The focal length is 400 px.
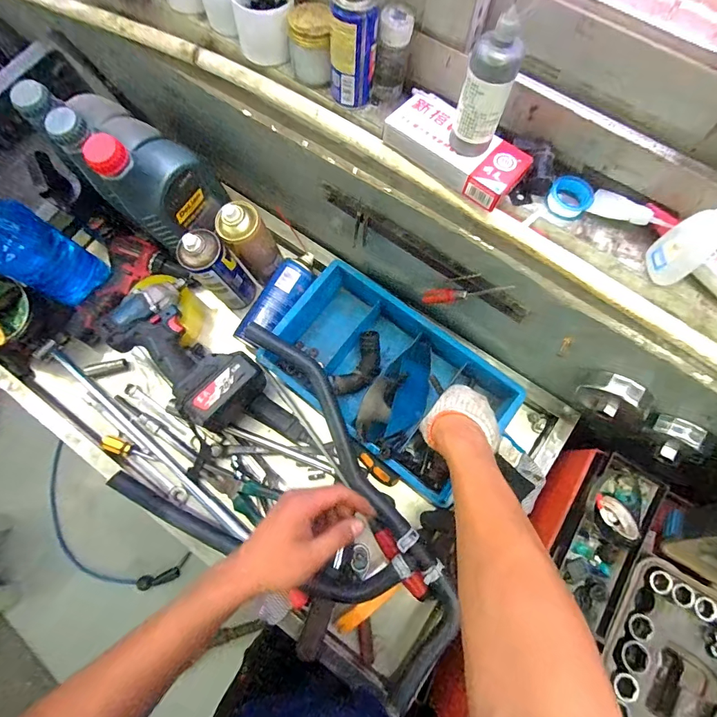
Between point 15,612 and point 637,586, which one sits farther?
point 15,612

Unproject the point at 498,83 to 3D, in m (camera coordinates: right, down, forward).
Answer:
(0.113, -0.222, 0.320)

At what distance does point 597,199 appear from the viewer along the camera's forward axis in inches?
15.43

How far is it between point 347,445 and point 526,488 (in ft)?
0.879

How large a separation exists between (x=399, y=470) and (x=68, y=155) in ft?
1.973

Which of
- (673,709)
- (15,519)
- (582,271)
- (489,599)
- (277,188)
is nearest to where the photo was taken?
(489,599)

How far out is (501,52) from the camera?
0.308 metres

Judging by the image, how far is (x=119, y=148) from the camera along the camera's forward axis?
1.601 ft

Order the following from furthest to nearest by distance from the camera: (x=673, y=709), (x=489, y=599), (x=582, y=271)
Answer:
(x=673, y=709) → (x=582, y=271) → (x=489, y=599)

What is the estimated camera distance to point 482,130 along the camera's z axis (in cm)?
35.5

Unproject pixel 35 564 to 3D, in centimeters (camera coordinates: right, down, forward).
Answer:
(-113.9, 72.7, 140.0)

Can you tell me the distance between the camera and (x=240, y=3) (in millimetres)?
429

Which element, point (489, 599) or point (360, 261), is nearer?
point (489, 599)

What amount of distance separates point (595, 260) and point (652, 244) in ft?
0.170

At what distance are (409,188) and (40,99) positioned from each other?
49.2cm

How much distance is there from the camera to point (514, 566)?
0.960ft

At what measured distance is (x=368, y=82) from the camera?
0.415 m

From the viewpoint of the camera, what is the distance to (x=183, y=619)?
1.181 feet

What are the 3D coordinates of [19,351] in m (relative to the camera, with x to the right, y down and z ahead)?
(-0.557, -0.012, 0.653)

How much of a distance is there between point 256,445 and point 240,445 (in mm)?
25

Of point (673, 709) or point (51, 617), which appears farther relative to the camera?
point (51, 617)

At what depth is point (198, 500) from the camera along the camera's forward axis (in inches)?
24.31

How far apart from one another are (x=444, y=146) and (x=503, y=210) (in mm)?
86
